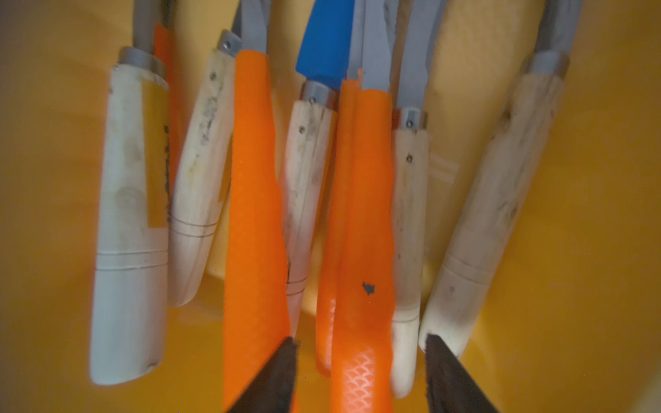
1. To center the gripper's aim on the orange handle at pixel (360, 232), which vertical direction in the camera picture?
up
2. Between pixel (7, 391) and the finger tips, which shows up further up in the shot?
the finger tips
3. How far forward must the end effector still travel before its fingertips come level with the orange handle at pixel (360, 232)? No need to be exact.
2 cm
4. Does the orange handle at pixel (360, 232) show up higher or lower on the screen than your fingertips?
higher
